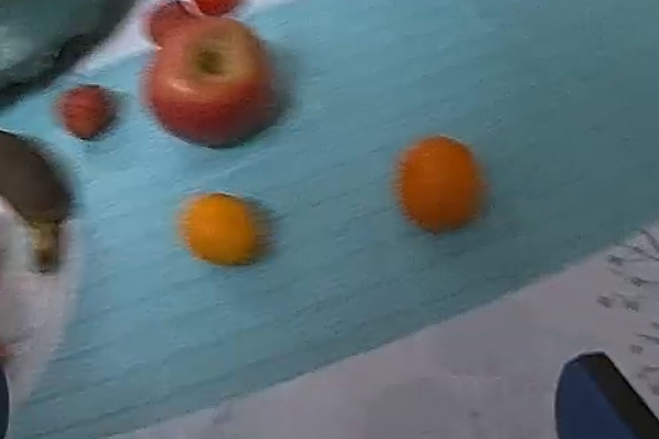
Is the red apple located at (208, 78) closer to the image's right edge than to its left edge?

no

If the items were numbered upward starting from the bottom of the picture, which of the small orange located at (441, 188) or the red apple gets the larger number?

the red apple

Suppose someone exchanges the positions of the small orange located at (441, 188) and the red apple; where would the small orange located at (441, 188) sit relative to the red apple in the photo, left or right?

left

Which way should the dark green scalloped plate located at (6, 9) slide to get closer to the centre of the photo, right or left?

right

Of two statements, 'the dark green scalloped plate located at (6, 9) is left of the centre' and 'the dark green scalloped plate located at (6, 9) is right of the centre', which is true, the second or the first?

the first

